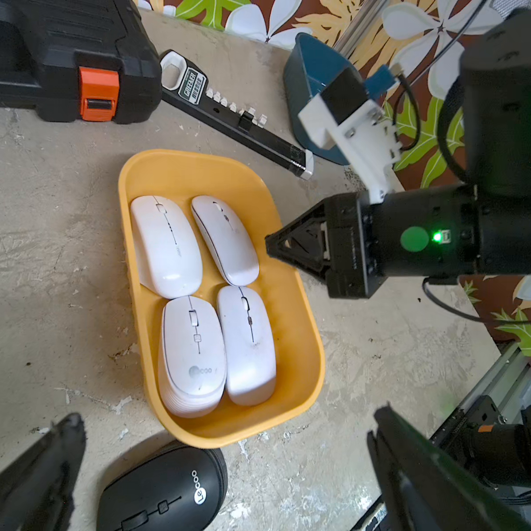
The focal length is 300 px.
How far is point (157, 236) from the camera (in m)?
0.28
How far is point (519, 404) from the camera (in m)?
0.51
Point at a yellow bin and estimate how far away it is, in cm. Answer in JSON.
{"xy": [177, 175], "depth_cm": 31.7}
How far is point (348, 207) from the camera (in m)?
0.19
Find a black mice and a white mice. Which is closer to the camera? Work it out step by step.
Black mice: at (168, 494), depth ≈ 21.1 cm
White mice: at (163, 233), depth ≈ 28.6 cm
Comparison: 21.1 < 28.6
Answer: black mice
